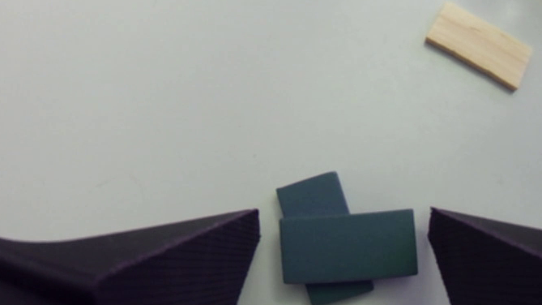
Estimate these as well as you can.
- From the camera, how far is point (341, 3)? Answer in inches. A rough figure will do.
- 5 in
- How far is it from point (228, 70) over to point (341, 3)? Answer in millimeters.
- 52 mm
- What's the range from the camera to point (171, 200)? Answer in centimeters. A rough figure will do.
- 14 cm
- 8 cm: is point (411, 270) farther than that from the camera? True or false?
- true
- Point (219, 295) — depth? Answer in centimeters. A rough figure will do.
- 10 cm
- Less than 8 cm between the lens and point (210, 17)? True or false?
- false
